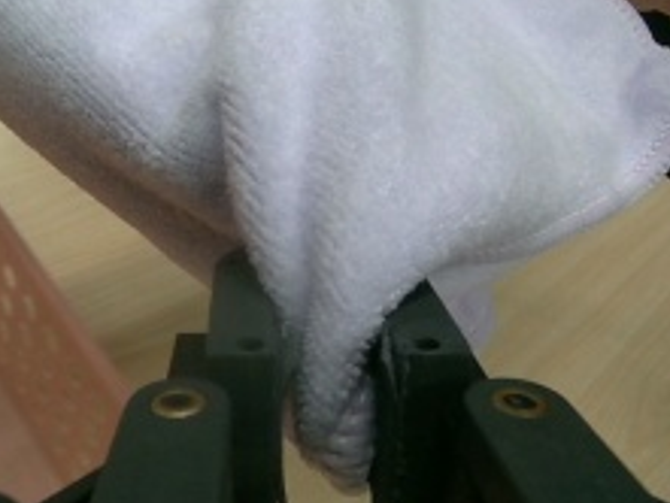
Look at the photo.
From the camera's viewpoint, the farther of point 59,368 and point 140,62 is point 59,368.
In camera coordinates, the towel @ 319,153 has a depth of 3.8 in.
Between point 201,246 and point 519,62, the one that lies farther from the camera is point 519,62.
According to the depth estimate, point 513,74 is 5.5 in from the camera.
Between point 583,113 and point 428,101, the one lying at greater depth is point 583,113.
